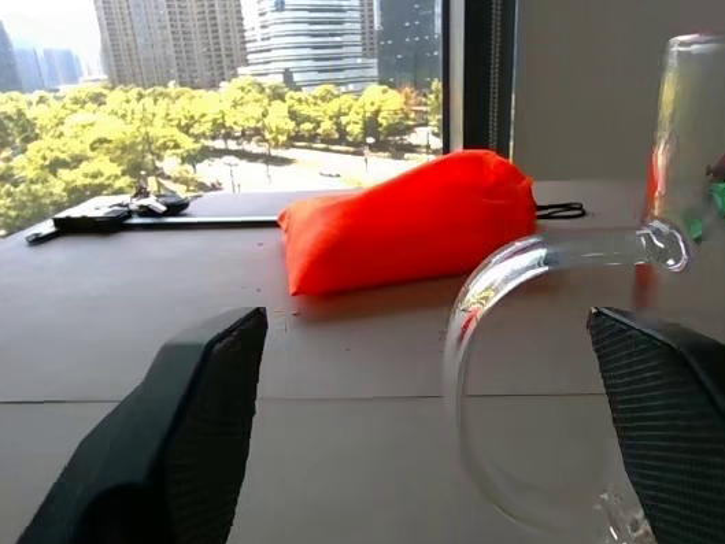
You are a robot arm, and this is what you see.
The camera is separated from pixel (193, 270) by 38.4 cm.
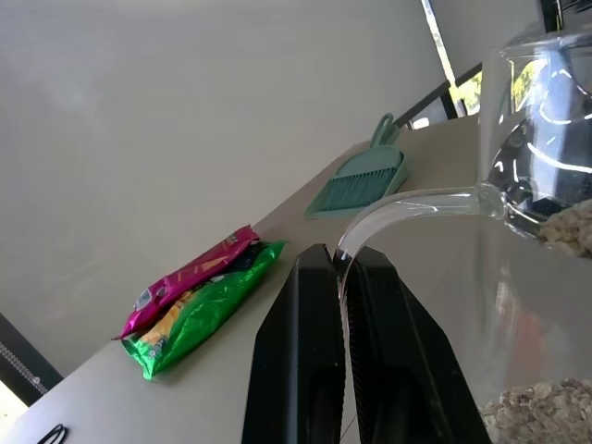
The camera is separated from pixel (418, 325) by 6.5 cm.
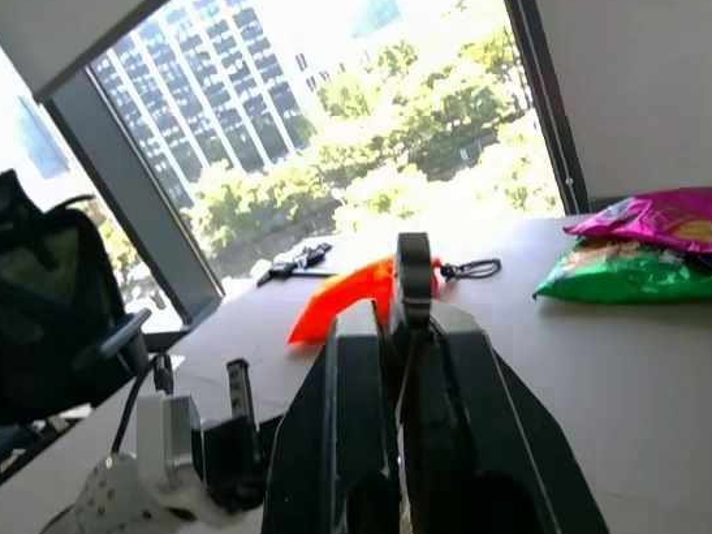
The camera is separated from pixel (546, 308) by 52.7 cm.
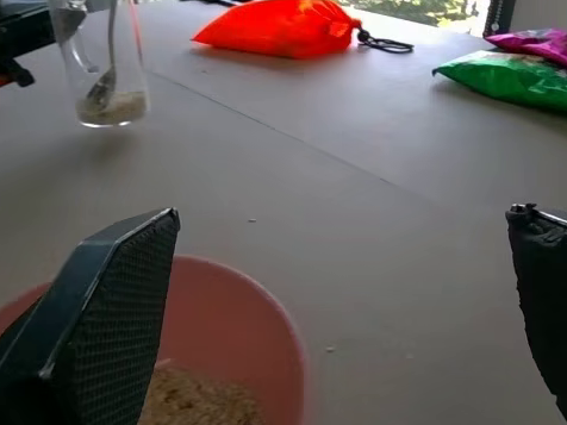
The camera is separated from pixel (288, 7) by 56.4 cm.
